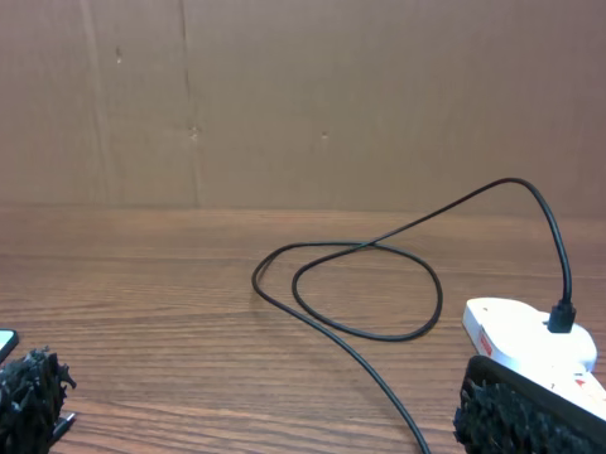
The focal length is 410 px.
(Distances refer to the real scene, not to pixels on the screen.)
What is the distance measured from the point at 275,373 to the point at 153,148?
41.1cm

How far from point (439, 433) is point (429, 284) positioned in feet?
0.618

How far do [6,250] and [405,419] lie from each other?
1.683 feet

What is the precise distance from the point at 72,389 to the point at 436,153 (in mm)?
522

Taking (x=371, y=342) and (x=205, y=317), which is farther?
(x=205, y=317)

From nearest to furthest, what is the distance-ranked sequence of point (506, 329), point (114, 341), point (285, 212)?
1. point (506, 329)
2. point (114, 341)
3. point (285, 212)

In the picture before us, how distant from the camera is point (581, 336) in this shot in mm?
311

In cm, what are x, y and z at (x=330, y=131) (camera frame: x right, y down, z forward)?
(3.7, -13.5, 58.5)

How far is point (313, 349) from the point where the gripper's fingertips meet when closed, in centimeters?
27.3

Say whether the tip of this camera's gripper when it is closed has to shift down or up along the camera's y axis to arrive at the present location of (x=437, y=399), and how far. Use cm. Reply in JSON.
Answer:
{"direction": "down", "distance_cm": 9.4}

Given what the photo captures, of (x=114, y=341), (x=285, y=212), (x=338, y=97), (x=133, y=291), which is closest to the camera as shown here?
(x=114, y=341)

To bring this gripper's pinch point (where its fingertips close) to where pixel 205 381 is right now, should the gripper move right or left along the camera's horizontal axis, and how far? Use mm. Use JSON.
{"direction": "left", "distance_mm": 69}

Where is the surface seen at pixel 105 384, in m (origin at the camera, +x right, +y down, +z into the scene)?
(-0.158, 0.126, 0.314)

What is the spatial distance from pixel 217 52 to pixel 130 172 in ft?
0.742

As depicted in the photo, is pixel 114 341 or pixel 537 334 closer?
pixel 537 334

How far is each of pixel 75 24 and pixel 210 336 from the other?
46.5 cm

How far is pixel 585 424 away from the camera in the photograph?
2.68 inches

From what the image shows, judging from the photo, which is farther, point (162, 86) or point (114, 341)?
point (162, 86)

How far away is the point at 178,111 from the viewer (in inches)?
22.66

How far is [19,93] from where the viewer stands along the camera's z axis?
56.4 cm

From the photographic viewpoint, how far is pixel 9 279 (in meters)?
0.440

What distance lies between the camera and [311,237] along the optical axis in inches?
21.54

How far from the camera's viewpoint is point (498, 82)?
0.553 meters

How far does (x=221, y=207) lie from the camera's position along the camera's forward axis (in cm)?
63.6

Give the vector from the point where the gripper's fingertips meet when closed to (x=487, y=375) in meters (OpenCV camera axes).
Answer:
(0.048, -0.003, -0.005)

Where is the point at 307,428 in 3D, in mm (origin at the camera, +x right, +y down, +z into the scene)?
(3, 141, 287)

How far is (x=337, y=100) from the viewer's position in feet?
1.858
